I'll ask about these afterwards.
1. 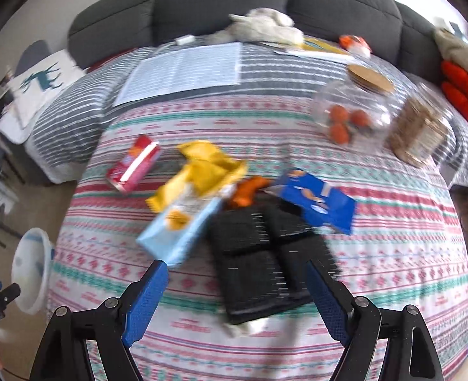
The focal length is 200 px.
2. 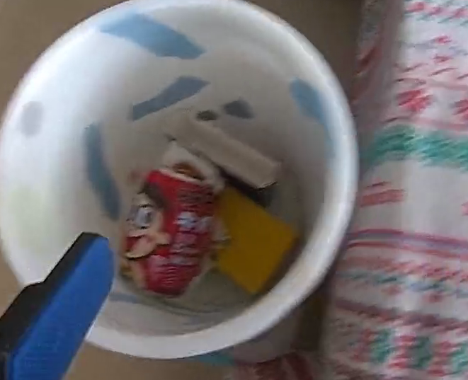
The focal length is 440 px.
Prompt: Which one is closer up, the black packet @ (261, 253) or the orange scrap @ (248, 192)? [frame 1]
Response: the black packet

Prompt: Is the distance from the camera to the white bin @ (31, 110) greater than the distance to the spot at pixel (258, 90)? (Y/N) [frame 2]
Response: N

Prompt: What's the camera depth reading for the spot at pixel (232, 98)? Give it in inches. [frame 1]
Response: 14.3 in

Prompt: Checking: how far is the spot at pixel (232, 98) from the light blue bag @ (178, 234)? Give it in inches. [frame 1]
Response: 11.4 in

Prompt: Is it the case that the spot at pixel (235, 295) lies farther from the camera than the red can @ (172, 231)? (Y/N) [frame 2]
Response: Y

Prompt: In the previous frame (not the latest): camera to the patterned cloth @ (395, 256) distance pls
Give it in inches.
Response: 7.1 in

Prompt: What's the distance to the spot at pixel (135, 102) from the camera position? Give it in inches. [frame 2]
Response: 11.8 in

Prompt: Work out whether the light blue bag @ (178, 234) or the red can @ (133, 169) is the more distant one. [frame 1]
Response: the red can

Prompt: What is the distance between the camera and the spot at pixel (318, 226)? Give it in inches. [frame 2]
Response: 7.4 in

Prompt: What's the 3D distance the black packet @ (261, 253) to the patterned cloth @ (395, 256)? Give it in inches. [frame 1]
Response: 7.5 in

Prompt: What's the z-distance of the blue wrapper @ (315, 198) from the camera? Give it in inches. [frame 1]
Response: 8.0 in

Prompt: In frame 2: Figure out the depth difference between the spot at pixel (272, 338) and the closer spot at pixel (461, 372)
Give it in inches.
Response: 7.6 in

